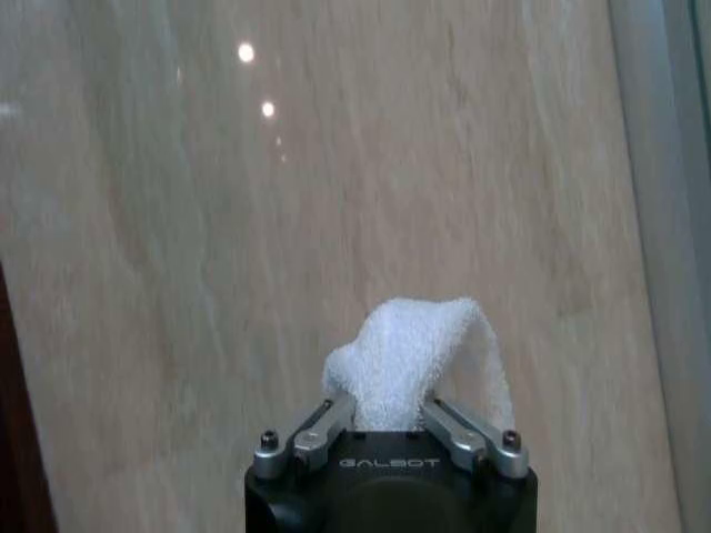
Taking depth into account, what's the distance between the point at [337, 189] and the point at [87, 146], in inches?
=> 7.2
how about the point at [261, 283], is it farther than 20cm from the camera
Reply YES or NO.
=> YES
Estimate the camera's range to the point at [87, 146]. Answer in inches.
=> 10.3
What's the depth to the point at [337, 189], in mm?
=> 277
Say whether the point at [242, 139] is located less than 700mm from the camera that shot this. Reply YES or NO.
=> YES
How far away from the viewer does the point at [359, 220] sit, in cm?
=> 27.9
